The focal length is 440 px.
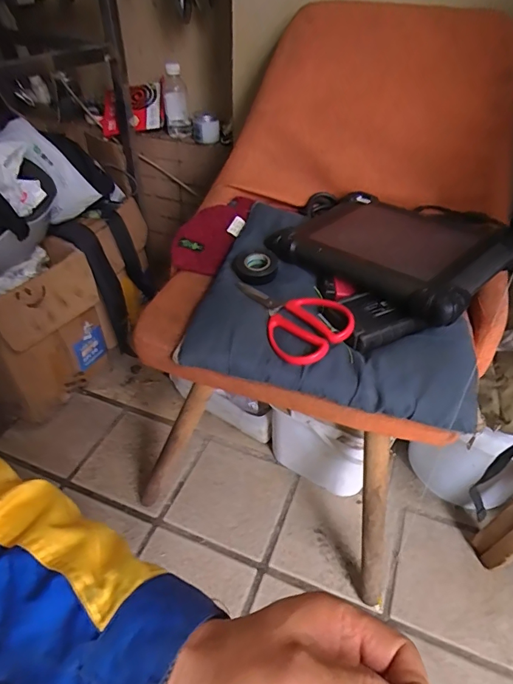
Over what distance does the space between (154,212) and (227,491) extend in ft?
2.480

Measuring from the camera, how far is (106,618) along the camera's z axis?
9.97 inches

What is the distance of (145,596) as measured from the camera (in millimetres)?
265

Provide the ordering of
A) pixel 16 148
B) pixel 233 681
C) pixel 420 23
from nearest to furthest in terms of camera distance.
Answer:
pixel 233 681
pixel 420 23
pixel 16 148

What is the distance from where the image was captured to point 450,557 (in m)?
0.789

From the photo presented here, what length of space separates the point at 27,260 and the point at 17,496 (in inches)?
26.71

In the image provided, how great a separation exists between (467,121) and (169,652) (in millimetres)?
784

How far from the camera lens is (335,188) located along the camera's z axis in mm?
767

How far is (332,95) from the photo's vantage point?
2.465 ft

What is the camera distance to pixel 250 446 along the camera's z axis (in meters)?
0.966

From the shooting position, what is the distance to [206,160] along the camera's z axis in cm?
106.5

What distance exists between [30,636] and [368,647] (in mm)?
194

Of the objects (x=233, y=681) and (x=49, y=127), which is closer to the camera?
(x=233, y=681)

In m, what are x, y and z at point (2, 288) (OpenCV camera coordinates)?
(-0.470, -0.098, 0.811)

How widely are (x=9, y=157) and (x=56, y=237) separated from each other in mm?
208

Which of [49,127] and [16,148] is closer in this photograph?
[16,148]

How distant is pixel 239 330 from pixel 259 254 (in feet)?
0.479

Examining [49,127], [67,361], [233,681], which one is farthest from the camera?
[49,127]

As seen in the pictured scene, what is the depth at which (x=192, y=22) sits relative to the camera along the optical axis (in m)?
0.988

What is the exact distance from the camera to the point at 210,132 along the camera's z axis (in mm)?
1029

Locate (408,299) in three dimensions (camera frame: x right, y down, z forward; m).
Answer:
(0.185, -0.051, 0.533)

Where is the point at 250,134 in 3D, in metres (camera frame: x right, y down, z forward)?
(-0.010, -0.351, 0.742)

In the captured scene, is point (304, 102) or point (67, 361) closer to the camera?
point (304, 102)
